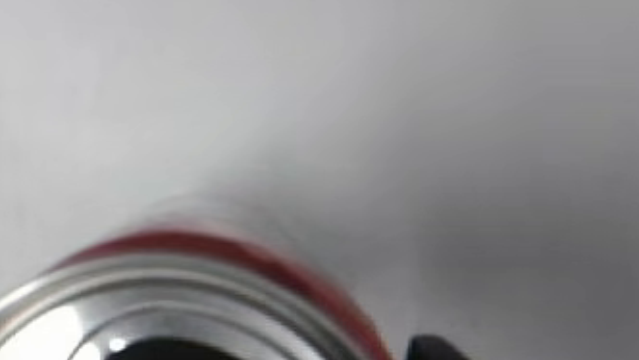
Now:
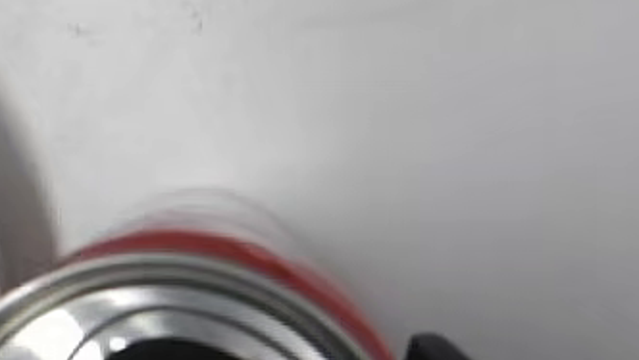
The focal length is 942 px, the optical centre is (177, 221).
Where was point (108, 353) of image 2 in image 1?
moved
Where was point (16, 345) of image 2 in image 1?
moved
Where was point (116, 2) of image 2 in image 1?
out of view
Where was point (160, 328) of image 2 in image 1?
moved
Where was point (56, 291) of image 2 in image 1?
moved
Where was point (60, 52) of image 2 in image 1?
out of view
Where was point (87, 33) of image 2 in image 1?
out of view
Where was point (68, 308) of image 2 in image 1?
moved
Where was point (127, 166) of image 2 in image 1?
out of view
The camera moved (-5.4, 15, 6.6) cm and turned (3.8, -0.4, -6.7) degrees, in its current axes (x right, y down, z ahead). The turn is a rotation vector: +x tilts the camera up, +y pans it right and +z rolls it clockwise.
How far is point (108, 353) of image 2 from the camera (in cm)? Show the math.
Match in image 1: it moved, so can't triangulate
Depth by eye ≈ 9.0 cm
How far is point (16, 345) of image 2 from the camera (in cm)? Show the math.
Match in image 1: it moved, so can't triangulate
Depth by eye ≈ 9.2 cm
